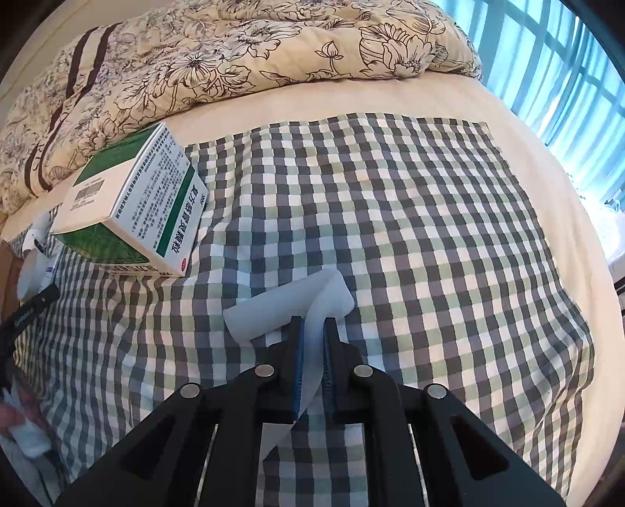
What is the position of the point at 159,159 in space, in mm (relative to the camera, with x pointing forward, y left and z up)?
(113, 91, 61)

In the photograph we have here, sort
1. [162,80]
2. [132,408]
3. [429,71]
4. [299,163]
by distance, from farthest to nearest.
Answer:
[429,71]
[162,80]
[299,163]
[132,408]

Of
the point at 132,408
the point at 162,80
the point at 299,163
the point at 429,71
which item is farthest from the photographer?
the point at 429,71

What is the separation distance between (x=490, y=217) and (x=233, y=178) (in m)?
0.217

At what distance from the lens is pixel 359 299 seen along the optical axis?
142mm

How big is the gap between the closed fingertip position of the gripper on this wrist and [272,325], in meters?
0.023

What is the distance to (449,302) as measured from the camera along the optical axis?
0.133m

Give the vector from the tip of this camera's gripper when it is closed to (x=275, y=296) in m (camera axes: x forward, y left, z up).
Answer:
(0.003, 0.021, 0.017)

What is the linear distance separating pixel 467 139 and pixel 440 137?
0.116 ft

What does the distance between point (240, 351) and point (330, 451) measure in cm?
7.7

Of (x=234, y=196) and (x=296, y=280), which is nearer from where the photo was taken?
(x=296, y=280)

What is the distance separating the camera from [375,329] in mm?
133

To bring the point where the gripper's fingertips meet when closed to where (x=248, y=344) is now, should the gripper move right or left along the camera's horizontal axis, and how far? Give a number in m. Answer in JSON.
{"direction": "left", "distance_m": 0.038}

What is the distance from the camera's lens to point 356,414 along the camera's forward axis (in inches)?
2.38

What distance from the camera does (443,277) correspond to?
5.53 inches

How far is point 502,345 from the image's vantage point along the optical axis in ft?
0.375

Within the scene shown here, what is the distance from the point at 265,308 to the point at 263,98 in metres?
0.284

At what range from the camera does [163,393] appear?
0.119 meters

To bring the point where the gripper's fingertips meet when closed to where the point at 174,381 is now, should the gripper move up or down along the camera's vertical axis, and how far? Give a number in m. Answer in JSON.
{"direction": "down", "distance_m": 0.041}

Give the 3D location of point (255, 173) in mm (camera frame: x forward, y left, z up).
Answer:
(181, 46, 71)

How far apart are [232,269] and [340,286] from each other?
6.9 cm

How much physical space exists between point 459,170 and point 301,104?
0.195m

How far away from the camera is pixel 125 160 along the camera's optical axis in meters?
0.097

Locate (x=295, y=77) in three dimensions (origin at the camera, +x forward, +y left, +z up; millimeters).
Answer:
(258, 23, 253)

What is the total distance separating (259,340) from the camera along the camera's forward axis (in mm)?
131

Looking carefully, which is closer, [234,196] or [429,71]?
[234,196]
